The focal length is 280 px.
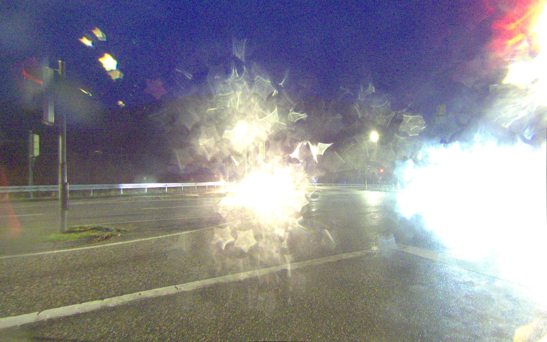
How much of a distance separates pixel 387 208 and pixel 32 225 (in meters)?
11.7

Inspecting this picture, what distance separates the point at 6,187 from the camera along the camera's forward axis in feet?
47.5

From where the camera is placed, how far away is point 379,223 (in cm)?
807

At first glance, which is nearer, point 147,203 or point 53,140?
point 53,140

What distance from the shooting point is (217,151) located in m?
19.5

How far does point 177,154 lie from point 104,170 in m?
47.1

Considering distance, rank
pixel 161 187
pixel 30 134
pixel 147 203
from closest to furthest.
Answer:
pixel 147 203, pixel 30 134, pixel 161 187

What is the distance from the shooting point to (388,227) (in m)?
7.77

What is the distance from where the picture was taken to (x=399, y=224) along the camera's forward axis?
26.1ft

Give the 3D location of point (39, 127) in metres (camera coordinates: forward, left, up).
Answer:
(5.97, 5.02, 0.93)

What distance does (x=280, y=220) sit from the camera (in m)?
8.42

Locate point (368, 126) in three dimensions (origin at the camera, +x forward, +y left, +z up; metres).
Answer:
(34.39, -11.42, 5.54)

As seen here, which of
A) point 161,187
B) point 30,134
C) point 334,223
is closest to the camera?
point 334,223

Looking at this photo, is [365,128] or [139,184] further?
[365,128]

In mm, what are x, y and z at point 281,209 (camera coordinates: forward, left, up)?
(10866, -208, -1348)

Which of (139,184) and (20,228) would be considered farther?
(139,184)

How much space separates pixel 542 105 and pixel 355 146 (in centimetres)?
1997

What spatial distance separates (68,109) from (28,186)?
12757mm

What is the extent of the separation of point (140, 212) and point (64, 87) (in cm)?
458

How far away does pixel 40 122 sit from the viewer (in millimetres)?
5917

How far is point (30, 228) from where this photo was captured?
20.0 ft

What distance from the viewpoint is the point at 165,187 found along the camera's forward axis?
23.4 metres

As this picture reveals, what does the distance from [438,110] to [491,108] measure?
3930 millimetres
